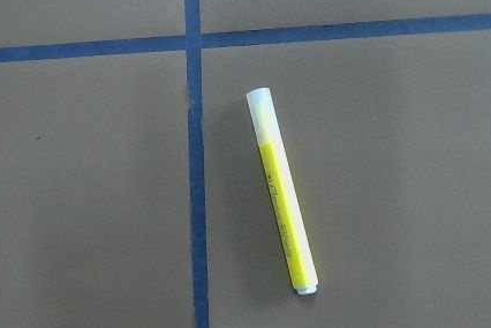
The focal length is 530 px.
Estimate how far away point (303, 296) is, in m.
0.34
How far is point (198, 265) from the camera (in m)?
0.35
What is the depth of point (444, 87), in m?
0.34
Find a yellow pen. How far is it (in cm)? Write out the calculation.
Position in the image: (282, 195)
Opposite edges: (257, 89), (308, 294)
Apparent size = sqrt((308 - 257)^2 + (294 - 89)^2) = 211 px
Real size: about 13.3 cm
Depth = focal length * real size / apparent size = 530 * 13.3 / 211 = 33.4 cm
